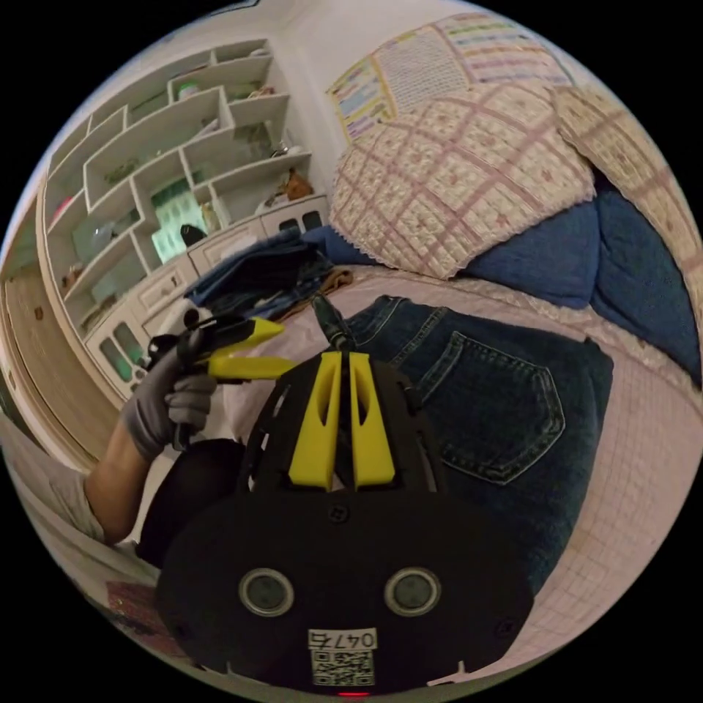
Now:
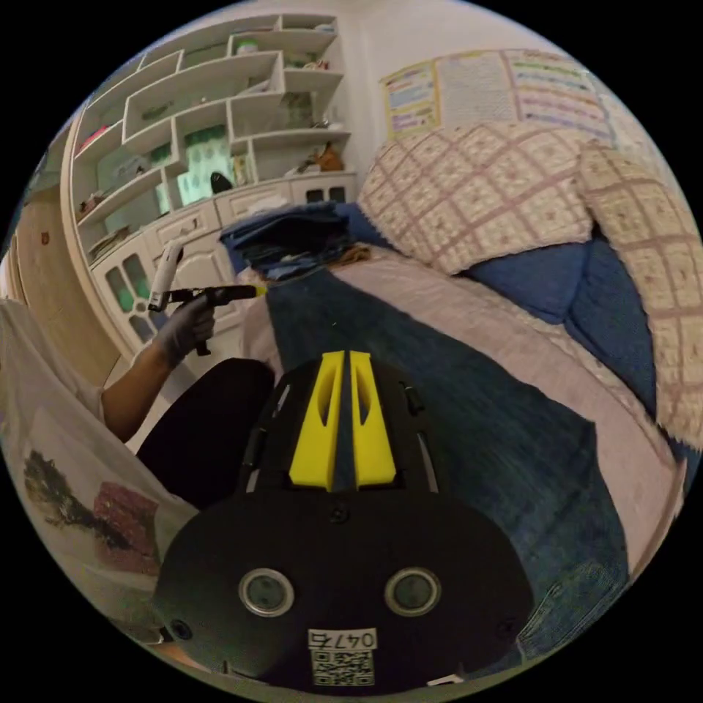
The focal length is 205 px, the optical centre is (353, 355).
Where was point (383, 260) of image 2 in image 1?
[367, 280]
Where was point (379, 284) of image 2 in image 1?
hidden
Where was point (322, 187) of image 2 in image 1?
[295, 216]
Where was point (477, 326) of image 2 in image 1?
hidden
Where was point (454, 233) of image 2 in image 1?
[440, 228]
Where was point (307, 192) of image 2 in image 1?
[280, 225]
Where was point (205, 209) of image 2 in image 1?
[181, 264]
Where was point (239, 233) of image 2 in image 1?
[203, 286]
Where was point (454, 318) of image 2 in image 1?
hidden
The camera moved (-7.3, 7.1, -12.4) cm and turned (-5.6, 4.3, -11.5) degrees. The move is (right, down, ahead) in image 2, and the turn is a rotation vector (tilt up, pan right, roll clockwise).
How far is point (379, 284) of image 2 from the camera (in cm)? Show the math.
In image 1: hidden, so can't triangulate
Depth by eye ≈ 71.0 cm
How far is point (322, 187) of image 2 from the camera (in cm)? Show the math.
In image 1: (295, 216)
Lens distortion: too large to triangulate
Depth by eye ≈ 143.5 cm
